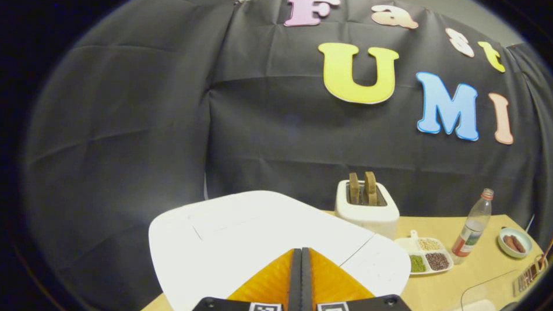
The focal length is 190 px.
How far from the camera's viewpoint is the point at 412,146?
59.3cm

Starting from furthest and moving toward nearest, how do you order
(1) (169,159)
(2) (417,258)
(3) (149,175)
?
(1) (169,159) → (3) (149,175) → (2) (417,258)

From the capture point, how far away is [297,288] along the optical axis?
0.08 metres

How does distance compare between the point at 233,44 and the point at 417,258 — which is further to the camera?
the point at 233,44

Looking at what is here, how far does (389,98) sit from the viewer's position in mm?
609

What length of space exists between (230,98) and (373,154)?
2.289 ft

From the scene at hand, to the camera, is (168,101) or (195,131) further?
(195,131)

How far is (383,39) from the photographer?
580 millimetres

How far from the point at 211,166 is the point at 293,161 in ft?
1.40

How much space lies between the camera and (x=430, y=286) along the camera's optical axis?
0.625 ft

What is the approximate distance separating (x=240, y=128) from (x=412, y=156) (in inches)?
29.36

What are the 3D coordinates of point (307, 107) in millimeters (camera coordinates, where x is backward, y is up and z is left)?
(-718, 221, -122)

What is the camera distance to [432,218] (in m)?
0.51

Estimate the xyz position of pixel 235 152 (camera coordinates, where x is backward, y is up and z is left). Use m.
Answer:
(-0.843, 0.018, 0.191)

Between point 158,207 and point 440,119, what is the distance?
1.26 m

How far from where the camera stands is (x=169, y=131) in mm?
703

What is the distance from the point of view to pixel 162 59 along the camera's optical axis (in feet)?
1.93
